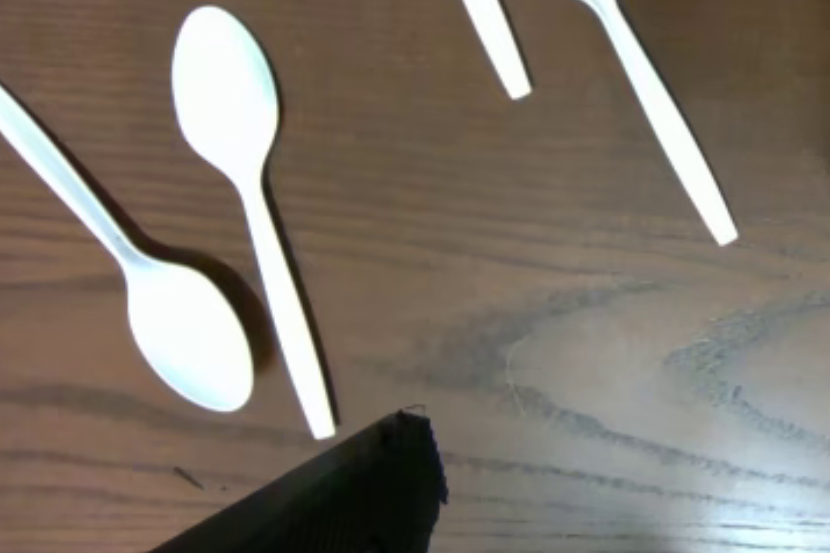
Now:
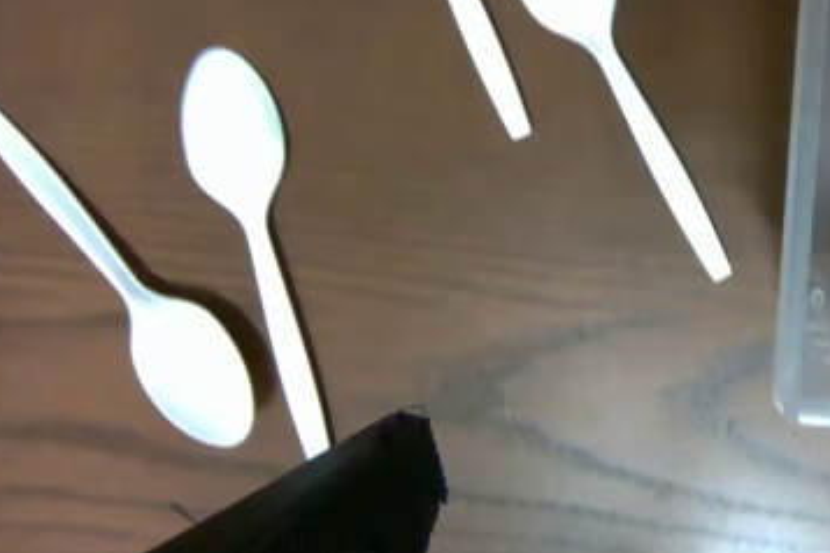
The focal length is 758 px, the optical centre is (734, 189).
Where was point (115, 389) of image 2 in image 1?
[113, 354]
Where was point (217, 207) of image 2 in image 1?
[210, 170]
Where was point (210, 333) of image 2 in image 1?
[208, 298]
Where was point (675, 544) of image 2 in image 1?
[680, 510]
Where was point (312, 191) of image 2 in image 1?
[307, 152]
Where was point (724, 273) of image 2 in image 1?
[730, 236]
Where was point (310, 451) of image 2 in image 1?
[311, 419]
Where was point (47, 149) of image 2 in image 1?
[35, 110]
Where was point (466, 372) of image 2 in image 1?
[467, 338]
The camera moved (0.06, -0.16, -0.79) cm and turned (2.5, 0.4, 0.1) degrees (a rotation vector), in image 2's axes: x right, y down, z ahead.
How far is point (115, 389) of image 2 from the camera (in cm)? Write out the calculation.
Same point in image 1: (113, 354)
Lens distortion: too large to triangulate
Depth ≈ 29.1 cm
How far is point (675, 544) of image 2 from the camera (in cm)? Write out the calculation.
Same point in image 1: (680, 510)
Lens distortion: small
Without the rotation = (680, 510) rotated by (-2.5, -0.4, -0.1) degrees = (674, 550)
Shift in y = 550 - 544 = 6 px, too small to triangulate
Depth ≈ 30.2 cm
